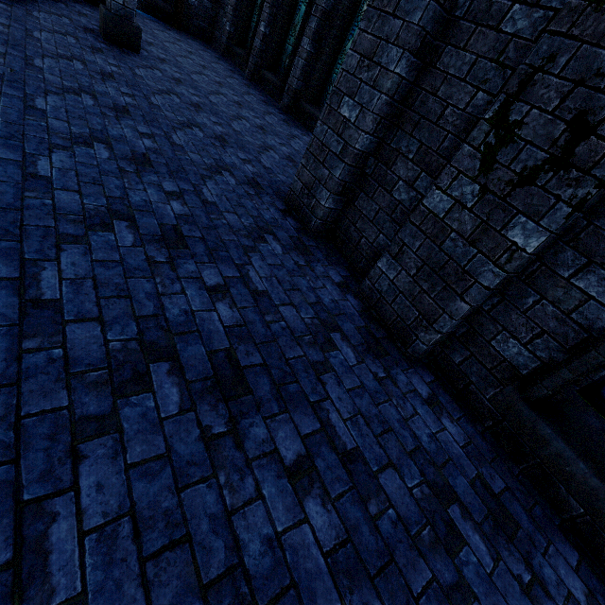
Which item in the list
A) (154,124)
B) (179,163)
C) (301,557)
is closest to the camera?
(301,557)

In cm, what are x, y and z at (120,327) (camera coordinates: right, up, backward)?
(-115, -16, -191)

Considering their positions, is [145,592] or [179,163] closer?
[145,592]

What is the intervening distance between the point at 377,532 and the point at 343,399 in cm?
81

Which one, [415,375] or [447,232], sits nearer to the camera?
[447,232]

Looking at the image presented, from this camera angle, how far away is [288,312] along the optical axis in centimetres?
272

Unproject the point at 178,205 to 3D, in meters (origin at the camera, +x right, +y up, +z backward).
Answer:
(-1.31, 1.02, -3.19)

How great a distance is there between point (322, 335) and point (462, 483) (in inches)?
59.2

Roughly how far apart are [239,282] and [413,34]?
9.12 ft

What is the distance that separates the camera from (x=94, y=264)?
2178 mm

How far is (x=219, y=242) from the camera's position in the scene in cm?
304

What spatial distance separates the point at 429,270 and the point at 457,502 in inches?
71.0

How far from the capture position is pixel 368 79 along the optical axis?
3.18m

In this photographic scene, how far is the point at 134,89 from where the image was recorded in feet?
17.0

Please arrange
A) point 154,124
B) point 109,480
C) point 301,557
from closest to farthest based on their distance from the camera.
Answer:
point 109,480 < point 301,557 < point 154,124

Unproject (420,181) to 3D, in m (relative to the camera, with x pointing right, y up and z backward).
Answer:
(1.21, 1.24, -3.10)

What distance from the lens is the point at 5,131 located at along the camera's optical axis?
2.82m

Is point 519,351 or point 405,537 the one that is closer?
point 405,537

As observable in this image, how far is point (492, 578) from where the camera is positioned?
179cm

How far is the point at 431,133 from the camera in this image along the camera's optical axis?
2.98 meters

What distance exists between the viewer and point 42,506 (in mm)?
1214

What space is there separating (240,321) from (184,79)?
24.6 ft

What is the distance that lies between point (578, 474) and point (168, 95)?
7.69m
